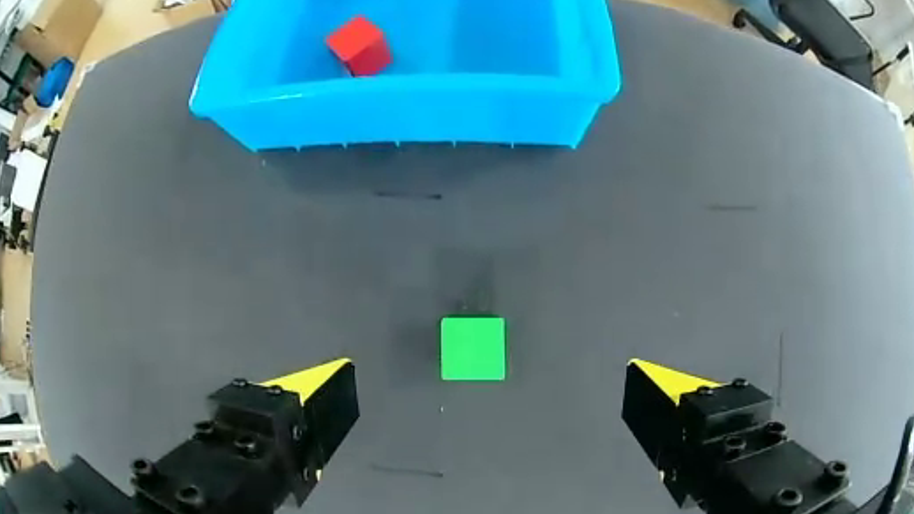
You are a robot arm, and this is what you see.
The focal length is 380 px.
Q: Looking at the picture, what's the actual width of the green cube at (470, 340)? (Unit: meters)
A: Around 0.028 meters across.
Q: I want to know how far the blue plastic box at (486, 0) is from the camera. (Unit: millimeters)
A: That's 236 millimeters.
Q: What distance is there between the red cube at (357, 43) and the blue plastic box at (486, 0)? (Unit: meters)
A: Around 0.105 meters.
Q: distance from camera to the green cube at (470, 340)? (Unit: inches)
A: It's roughly 6.4 inches from the lens.
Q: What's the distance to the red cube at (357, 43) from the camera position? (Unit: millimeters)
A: The red cube at (357, 43) sits about 190 millimeters away.
